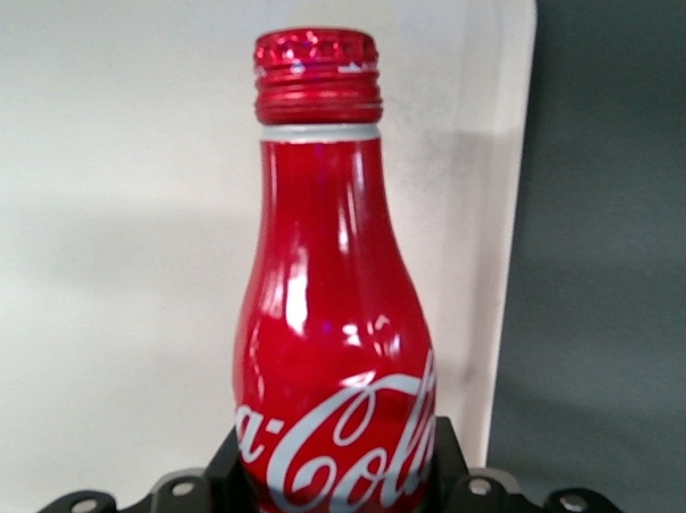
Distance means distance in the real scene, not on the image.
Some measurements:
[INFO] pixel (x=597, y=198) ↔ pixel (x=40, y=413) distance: 10.6 inches.
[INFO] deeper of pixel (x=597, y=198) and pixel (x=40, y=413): Pixel (x=40, y=413).
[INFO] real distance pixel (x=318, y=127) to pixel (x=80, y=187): 6.4 inches.
